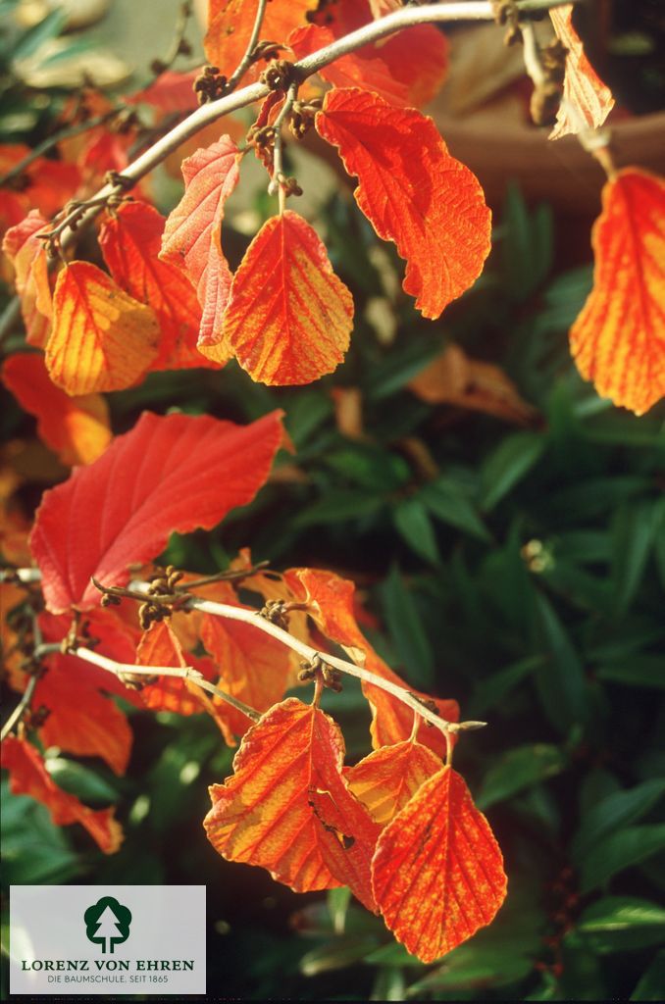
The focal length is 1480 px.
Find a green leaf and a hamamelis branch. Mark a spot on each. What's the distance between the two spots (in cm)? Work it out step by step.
Green leaf: at (559, 672), depth ≈ 77.1 cm
Hamamelis branch: at (317, 657), depth ≈ 50.1 cm
Difference across the image ≈ 12.9 cm
Depth difference = 77.1 − 50.1 = 27.0 cm
Distance = √(difference across the image² + depth difference²) = √(12.9² + 27.0²) = 29.9 cm
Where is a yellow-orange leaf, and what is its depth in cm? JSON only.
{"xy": [412, 193], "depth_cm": 49.2}
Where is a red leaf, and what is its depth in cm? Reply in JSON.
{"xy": [147, 498], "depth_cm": 60.8}
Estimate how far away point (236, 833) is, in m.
0.499
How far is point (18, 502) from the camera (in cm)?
96.9
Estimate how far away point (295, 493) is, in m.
0.921
